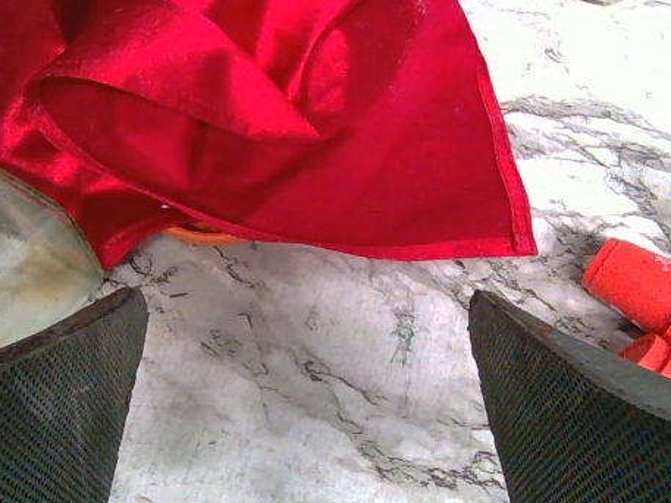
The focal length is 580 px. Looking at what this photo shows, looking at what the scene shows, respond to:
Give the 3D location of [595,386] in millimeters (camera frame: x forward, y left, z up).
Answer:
(86, -38, -20)

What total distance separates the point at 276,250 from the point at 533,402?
15.7 centimetres

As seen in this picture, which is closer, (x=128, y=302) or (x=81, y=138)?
(x=128, y=302)

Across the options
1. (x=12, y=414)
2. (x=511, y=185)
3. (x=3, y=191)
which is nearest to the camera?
(x=12, y=414)

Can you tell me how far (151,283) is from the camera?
0.236 metres

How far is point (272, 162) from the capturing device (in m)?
0.250

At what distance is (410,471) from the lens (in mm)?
204

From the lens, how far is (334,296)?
238 mm

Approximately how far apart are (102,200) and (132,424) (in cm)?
8.9

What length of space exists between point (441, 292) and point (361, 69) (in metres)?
0.104

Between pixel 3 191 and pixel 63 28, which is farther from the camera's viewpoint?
pixel 63 28

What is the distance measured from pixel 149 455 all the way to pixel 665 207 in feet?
0.817

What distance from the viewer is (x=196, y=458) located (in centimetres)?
20.2

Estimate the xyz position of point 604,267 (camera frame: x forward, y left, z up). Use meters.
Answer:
(0.229, -0.105, -0.006)

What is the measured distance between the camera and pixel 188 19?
0.703ft

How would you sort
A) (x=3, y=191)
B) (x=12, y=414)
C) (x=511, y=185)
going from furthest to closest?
(x=511, y=185)
(x=3, y=191)
(x=12, y=414)

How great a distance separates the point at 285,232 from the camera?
0.790ft

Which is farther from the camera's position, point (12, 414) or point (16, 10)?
point (16, 10)

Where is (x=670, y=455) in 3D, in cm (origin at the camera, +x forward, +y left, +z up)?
(6.6, -3.7, -2.3)

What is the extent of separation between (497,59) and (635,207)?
0.112 meters

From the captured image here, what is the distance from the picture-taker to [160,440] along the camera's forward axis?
204mm

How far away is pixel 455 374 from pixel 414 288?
39mm

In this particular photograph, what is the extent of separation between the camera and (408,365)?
0.225 metres
